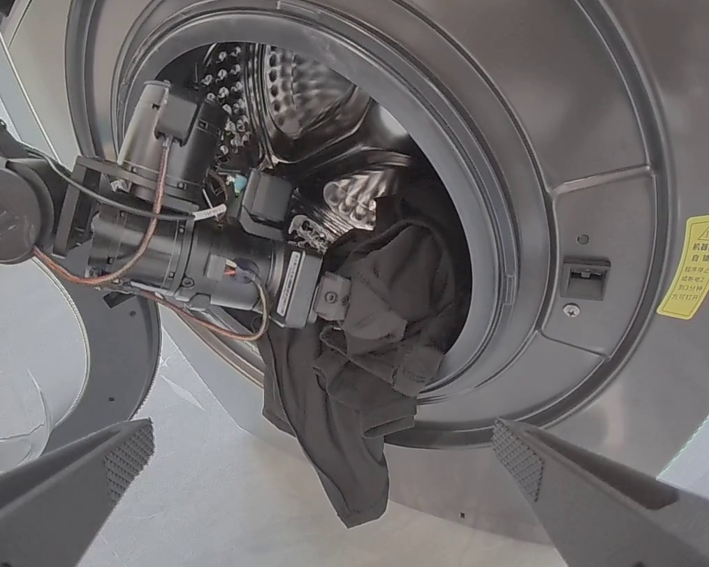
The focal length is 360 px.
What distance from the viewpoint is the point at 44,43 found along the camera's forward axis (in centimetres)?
19.8

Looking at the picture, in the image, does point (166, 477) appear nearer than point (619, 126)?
No

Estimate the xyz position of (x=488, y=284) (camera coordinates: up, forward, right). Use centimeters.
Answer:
(-0.1, 18.5, 6.9)

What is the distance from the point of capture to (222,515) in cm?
54.0

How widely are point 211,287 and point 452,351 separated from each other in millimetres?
157

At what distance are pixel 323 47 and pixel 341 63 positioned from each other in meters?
0.011

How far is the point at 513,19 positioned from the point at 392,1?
4.6cm

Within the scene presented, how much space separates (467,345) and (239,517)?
0.534 metres

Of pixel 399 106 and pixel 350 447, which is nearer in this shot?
pixel 399 106

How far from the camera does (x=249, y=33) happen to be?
0.462 ft

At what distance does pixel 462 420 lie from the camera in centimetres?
28.9

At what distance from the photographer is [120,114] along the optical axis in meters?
0.220

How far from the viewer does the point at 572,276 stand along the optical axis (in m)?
0.160

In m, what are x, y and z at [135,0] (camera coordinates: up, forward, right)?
(0.166, 0.150, -0.127)

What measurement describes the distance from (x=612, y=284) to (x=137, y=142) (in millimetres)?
244

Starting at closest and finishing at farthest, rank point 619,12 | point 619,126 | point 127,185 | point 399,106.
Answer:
point 619,12 < point 619,126 < point 399,106 < point 127,185

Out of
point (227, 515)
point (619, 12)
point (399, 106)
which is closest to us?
point (619, 12)

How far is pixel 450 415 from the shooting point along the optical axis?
292 mm

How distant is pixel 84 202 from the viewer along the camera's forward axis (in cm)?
15.7

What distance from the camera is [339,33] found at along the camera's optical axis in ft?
0.422

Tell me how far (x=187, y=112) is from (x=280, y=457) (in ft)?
1.981

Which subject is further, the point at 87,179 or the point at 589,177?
the point at 87,179

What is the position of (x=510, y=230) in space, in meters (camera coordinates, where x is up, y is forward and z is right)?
(0.023, 0.161, 0.072)
